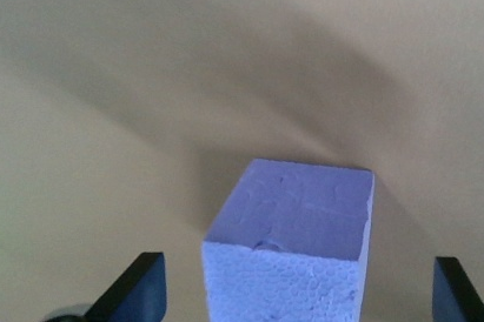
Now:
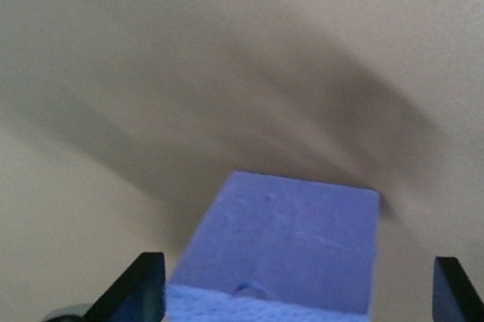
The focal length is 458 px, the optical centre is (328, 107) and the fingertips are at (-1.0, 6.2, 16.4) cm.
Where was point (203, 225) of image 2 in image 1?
[229, 199]
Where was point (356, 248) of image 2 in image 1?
[352, 214]
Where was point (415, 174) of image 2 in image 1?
[409, 156]
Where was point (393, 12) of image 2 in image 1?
[387, 1]
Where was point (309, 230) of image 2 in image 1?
[314, 202]
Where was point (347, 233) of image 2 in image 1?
[346, 203]
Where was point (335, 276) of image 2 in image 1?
[334, 235]
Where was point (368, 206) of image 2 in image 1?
[364, 183]
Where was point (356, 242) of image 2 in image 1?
[352, 210]
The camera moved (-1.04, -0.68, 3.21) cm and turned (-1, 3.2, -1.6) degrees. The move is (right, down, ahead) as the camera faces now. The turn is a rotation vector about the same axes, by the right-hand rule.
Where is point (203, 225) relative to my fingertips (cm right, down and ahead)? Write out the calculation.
Same point in image 1: (229, 199)
Lens distortion: small
Without the rotation = (229, 199) rotated by (1, -3.2, 1.6) degrees = (200, 189)
Disparity in y = 189 − 225 = -36 px
Pixels from centre = 189 − 107 = 82 px
Depth = (focal length × move down − pixels from centre × move ahead) / disparity = (458 × (-0.68) − 82 × 3.21) / (-36) = (-311.44 − 263.22) / (-36) = -574.66 / (-36) = 16.0 cm
Right of the camera = (x − centre x) × depth / focal length = (203 − 328) × 16.0 / 458 = -4.4 cm
Down from the camera = (y − centre y) × depth / focal length = (225 − 107) × 16.0 / 458 = 4.1 cm
From the fingertips = (right, down, depth) − fingertips = (-4.4, 4.1, 16.0) − (-1.0, 6.2, 16.4) = (-3.4, -2.1, -0.4) cm
Between the fingers? no
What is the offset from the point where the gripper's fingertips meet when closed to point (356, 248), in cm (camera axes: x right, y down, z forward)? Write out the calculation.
Same point in image 1: (352, 214)
Lens distortion: small
Without the rotation = (352, 214) rotated by (1, -3.2, 1.6) degrees = (323, 206)
Disparity in y = 206 − 248 = -42 px
Pixels from centre = 206 − 107 = 99 px
Depth = (focal length × move down − pixels from centre × move ahead) / disparity = (458 × (-0.68) − 99 × 3.21) / (-42) = (-311.44 − 317.79) / (-42) = -629.23 / (-42) = 15.0 cm
Right of the camera = (x − centre x) × depth / focal length = (356 − 328) × 15.0 / 458 = 0.9 cm
Down from the camera = (y − centre y) × depth / focal length = (248 − 107) × 15.0 / 458 = 4.6 cm
From the fingertips = (right, down, depth) − fingertips = (0.9, 4.6, 15.0) − (-1.0, 6.2, 16.4) = (1.9, -1.6, -1.4) cm
Between the fingers? maybe
